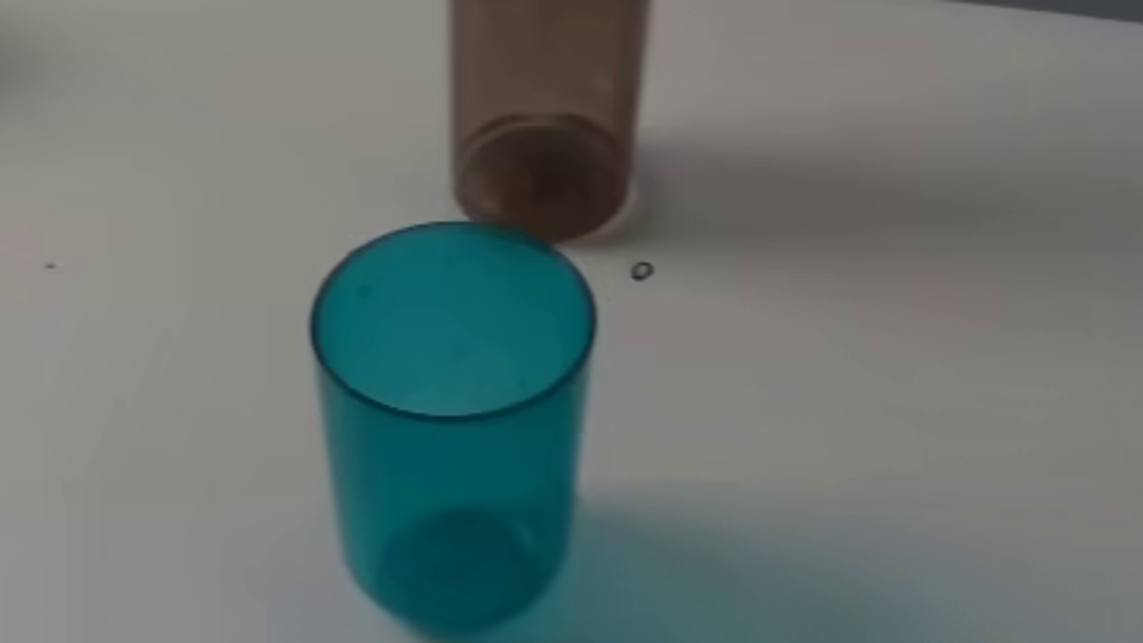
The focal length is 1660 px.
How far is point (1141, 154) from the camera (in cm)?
58.4
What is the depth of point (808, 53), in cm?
63.0
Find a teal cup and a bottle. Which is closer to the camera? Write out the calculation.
Teal cup: pixel (449, 430), depth ≈ 38.3 cm
Bottle: pixel (556, 6), depth ≈ 51.1 cm
Depths: 38.3 < 51.1
Closer to the camera: teal cup
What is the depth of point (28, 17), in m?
0.649
